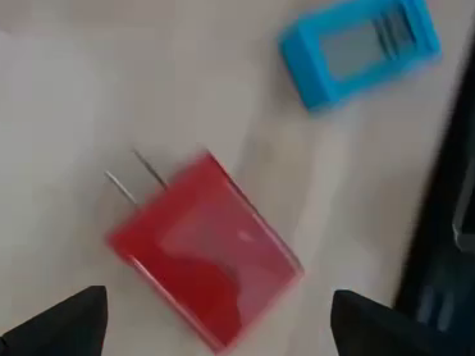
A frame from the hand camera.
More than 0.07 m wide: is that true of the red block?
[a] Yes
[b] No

b

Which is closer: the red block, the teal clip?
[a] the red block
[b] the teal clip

a

